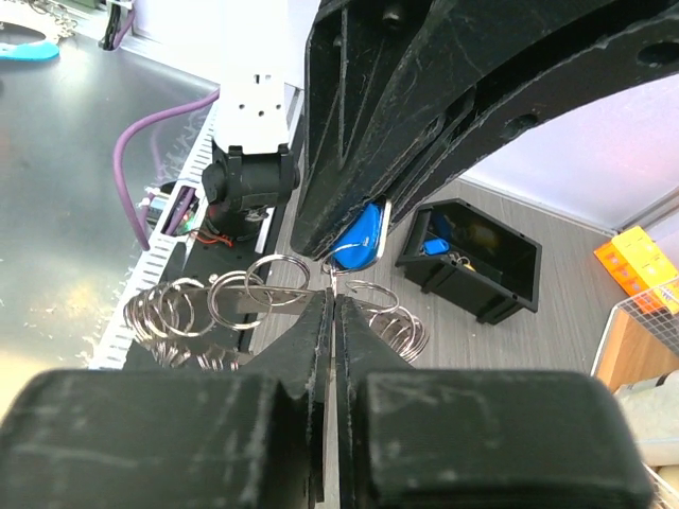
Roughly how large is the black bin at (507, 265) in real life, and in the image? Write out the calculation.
True size ≈ 18.8 cm
Edges: (410, 228), (538, 297)
Size in the image = sqrt((538 - 410)^2 + (297 - 228)^2) = 145 px
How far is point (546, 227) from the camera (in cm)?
73.7
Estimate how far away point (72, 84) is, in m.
0.553
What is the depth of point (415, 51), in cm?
9.0
